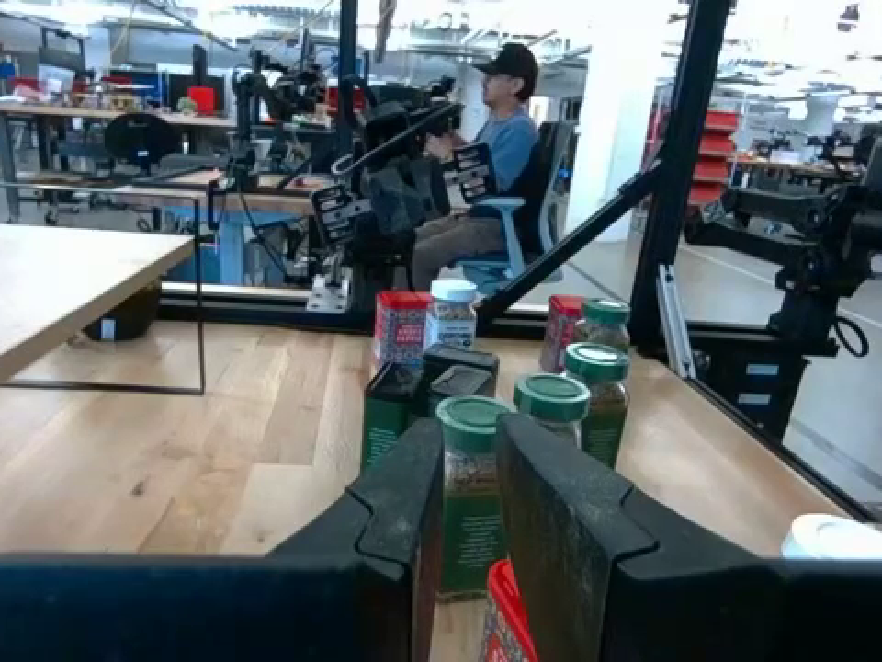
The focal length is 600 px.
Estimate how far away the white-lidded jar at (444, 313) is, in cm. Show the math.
Real span: about 4.7 cm
Opposite edges: (427, 313), (474, 313)
Span in the image = 474 - 427 = 47 px
Depth = focal length * real span / span in the image = 600 * 4.7 / 47 = 60.0 cm
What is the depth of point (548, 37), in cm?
427.0
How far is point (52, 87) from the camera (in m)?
3.887
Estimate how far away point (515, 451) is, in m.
0.092
